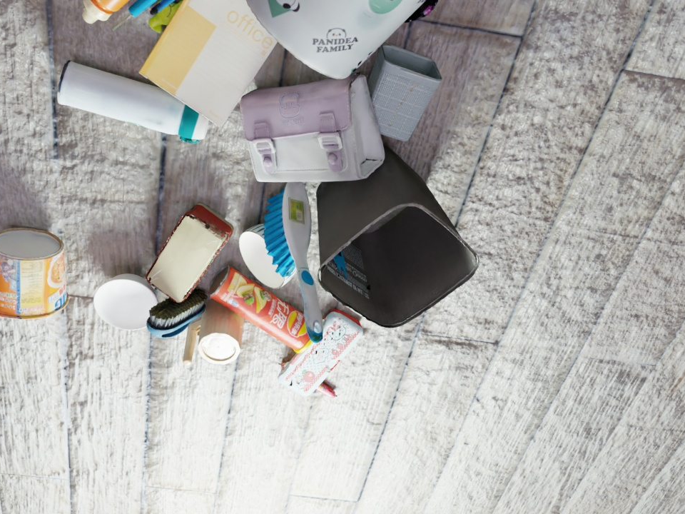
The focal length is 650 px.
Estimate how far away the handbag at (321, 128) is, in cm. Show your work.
Edges: (243, 128), (378, 128)
True size: about 20.3 cm
Size in pixels = 378 - 243 = 135 px
Distance from the camera = focal length * true size / size in pixels = 650 * 20.3 / 135 = 97.7 cm
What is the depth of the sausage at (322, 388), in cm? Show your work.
Edges: (280, 364), (337, 395)
True size: about 13.6 cm
Size in pixels = sqrt((337 - 280)^2 + (395 - 364)^2) = 65 px
Distance from the camera = focal length * true size / size in pixels = 650 * 13.6 / 65 = 136.0 cm
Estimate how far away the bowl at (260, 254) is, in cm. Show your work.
Edges: (243, 231), (285, 284)
True size: about 11.8 cm
Size in pixels = sqrt((285 - 243)^2 + (284 - 231)^2) = 68 px
Distance from the camera = focal length * true size / size in pixels = 650 * 11.8 / 68 = 112.8 cm
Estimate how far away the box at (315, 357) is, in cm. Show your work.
Edges: (352, 316), (292, 388)
True size: about 18.6 cm
Size in pixels = sqrt((352 - 292)^2 + (388 - 316)^2) = 94 px
Distance from the camera = focal length * true size / size in pixels = 650 * 18.6 / 94 = 128.6 cm
